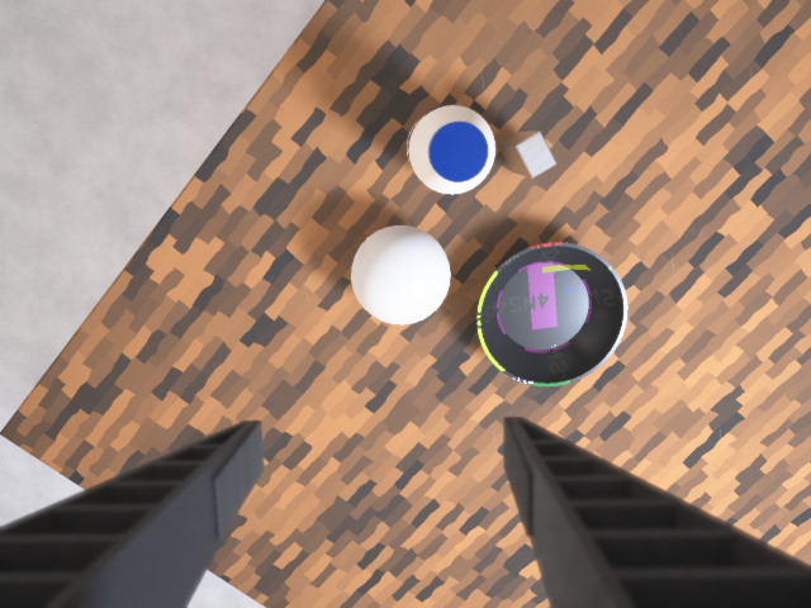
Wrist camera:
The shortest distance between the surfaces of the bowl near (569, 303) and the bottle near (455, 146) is 6.0 cm.
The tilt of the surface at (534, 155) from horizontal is 0 degrees.
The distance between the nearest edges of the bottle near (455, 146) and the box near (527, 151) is 1.4 cm.
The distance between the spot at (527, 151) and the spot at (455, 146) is 6.9 cm.
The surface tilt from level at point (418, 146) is 64 degrees.
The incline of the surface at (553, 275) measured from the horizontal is 0 degrees.
